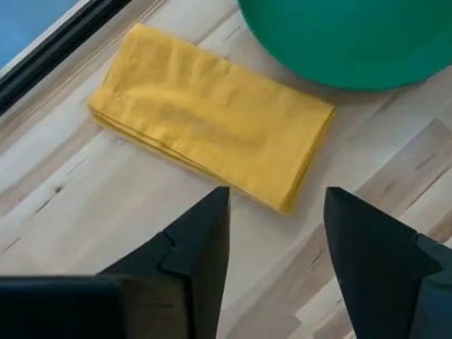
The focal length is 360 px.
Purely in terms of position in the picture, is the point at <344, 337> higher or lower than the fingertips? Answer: In the picture, the point at <344, 337> appears lower than the fingertips.
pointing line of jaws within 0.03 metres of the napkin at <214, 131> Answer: Nope.
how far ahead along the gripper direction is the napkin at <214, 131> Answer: Still 9.3 inches.
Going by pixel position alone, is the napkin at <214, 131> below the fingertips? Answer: Nope.
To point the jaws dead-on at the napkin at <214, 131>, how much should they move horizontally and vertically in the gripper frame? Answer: You'd move 1.9 inches left and 2.1 inches down.
